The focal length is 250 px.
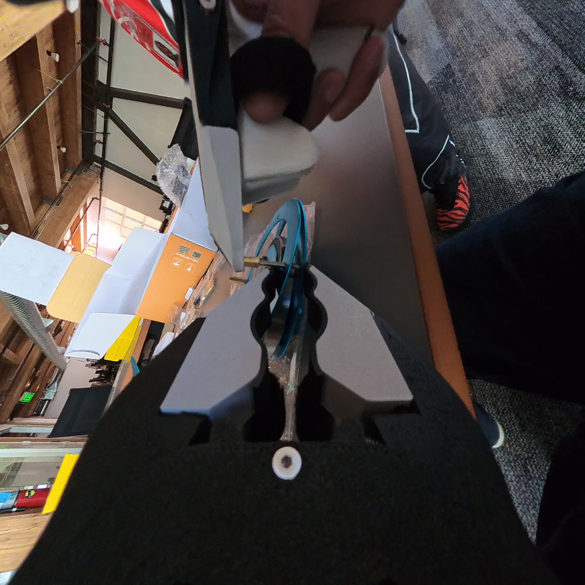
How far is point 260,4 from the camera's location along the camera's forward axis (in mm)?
100

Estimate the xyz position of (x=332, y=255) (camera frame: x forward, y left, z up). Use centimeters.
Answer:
(18.9, -3.1, 2.9)

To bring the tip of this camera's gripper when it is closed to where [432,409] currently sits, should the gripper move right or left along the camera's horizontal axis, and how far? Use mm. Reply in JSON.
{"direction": "right", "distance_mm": 36}

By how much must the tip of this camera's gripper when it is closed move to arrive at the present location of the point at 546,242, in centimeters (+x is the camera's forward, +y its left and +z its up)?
(5.5, -21.5, 2.8)

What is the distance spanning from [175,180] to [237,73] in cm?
60.4

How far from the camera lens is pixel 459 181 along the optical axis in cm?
85.0

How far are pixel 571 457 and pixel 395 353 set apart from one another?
0.877ft

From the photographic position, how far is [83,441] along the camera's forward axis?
4.965 m

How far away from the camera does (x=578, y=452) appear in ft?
0.674

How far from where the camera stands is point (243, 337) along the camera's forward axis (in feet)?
0.281

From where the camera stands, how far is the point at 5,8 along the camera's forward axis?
2.529 metres

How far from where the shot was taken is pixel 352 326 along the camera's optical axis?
0.091 m

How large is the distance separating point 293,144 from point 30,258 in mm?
1496

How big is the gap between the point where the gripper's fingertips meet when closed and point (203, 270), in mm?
399

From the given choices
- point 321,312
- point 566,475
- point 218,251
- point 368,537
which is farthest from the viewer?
point 218,251

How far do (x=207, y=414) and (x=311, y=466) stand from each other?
2.9 cm

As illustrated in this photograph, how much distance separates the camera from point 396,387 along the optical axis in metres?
0.069

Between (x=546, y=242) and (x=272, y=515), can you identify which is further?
(x=546, y=242)

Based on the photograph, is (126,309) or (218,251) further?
(126,309)

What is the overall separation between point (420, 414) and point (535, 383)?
0.248 metres

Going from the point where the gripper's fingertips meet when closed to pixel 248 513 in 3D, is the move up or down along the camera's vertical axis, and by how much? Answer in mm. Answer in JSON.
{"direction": "down", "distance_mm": 53}

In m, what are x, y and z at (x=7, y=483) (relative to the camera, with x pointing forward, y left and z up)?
(3.361, 3.907, -2.618)

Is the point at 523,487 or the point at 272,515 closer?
the point at 272,515

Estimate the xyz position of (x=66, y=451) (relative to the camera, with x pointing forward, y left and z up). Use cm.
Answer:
(441.1, 406.0, -286.1)

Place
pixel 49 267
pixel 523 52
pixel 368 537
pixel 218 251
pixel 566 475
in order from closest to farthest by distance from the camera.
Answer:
pixel 368 537
pixel 566 475
pixel 218 251
pixel 523 52
pixel 49 267

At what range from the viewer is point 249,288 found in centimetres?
11.2

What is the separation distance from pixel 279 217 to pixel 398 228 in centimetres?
8.4
